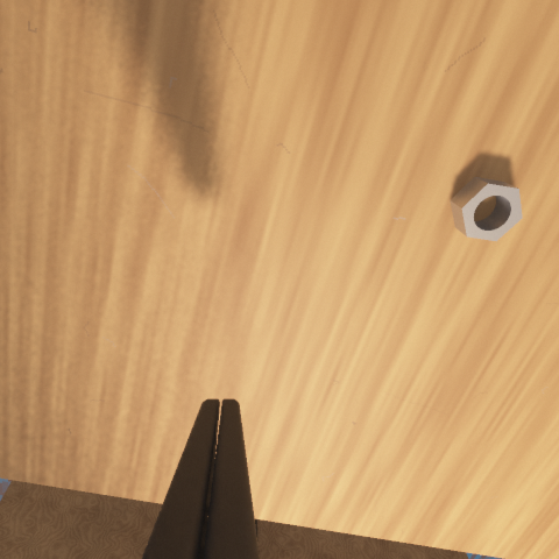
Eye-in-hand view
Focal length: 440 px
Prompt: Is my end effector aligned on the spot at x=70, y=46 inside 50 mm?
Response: nope

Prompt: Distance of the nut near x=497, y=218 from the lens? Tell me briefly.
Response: Around 160 mm.

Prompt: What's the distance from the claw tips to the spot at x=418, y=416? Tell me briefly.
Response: 120 mm.

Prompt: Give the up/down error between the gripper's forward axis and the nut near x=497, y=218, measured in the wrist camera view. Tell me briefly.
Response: Jog 41 mm up.

